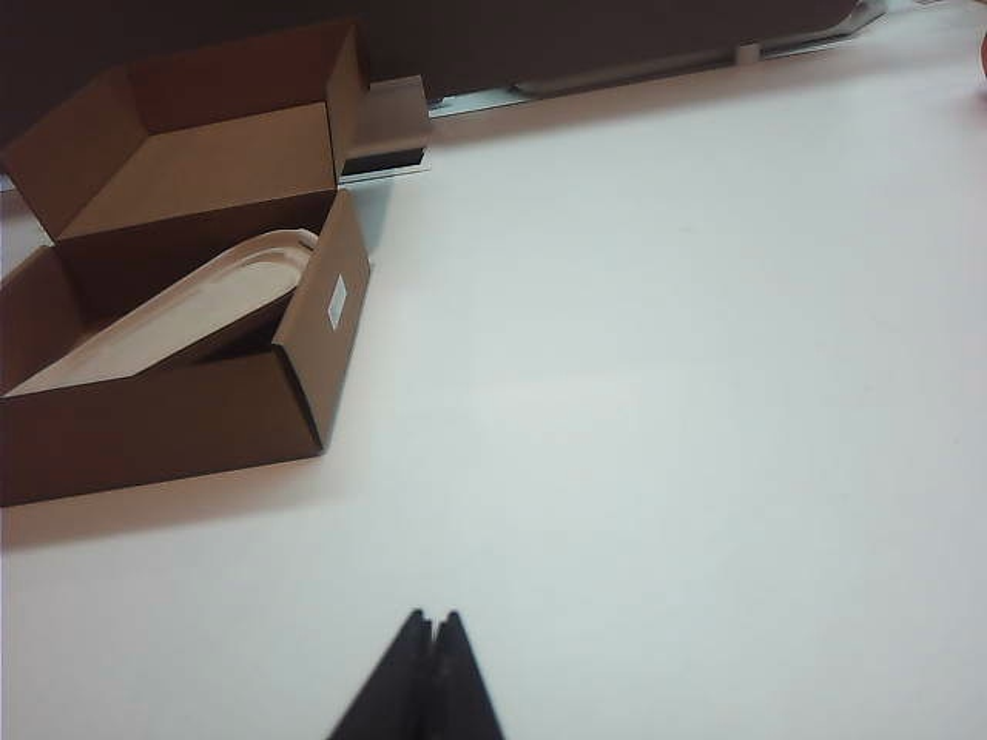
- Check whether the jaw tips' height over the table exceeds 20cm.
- no
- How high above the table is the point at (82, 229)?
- 6.3cm
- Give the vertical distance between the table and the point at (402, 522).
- 0.0cm
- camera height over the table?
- 21.3cm
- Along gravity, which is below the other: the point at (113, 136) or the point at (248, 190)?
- the point at (248, 190)
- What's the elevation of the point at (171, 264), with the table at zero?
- 3.3cm
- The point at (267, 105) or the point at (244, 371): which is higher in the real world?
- the point at (267, 105)
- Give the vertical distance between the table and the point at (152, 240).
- 5.0cm
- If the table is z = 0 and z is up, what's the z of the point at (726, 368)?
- 0.0cm
